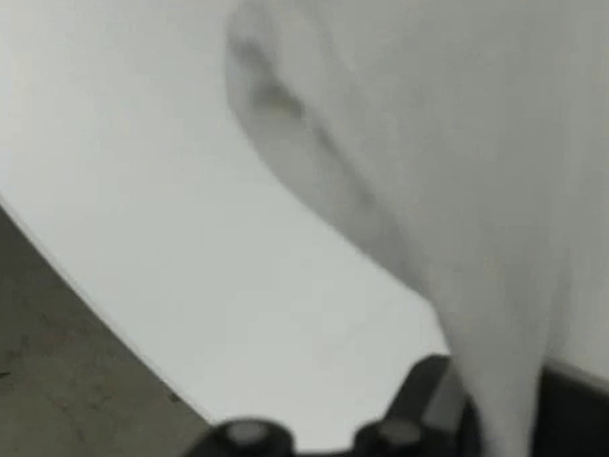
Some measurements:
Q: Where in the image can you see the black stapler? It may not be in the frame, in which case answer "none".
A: none
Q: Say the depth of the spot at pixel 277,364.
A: About 28.0 cm from the camera.
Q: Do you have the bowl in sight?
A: No.
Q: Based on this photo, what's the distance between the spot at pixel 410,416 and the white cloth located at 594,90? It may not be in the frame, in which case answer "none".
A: I'd say 10.4 cm.
